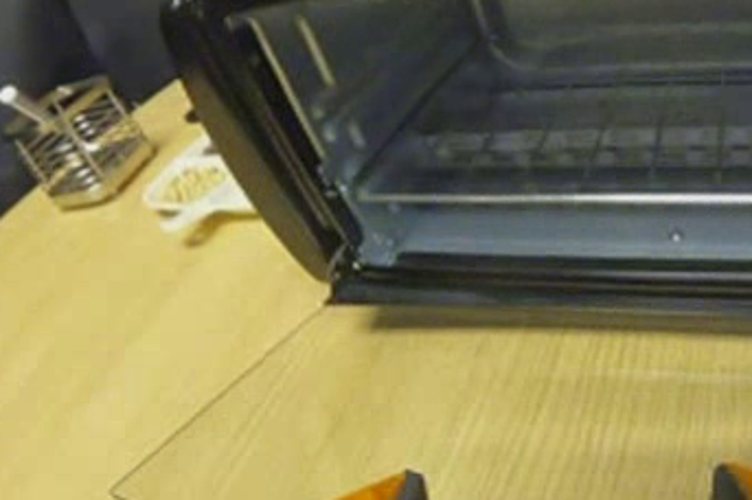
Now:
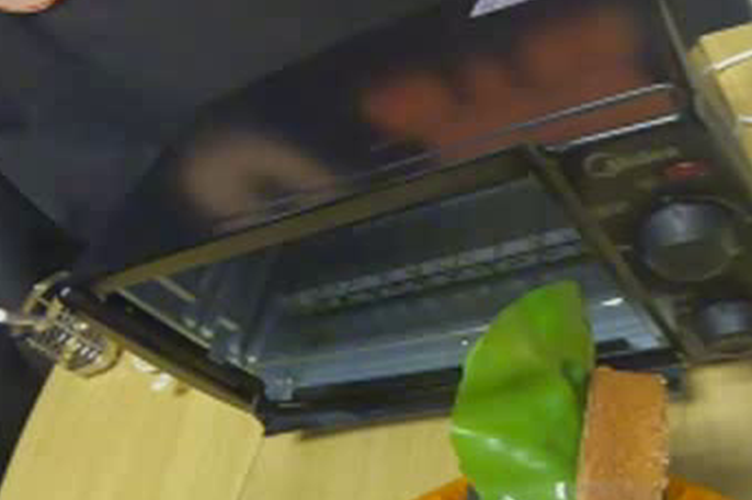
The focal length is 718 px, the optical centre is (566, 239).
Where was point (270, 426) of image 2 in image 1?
[340, 295]
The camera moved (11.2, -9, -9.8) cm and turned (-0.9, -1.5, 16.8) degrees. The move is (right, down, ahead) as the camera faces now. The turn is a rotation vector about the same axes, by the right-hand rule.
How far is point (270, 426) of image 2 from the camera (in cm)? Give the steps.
Same point in image 1: (340, 295)
Lens distortion: too large to triangulate
Estimated depth ≈ 42.7 cm
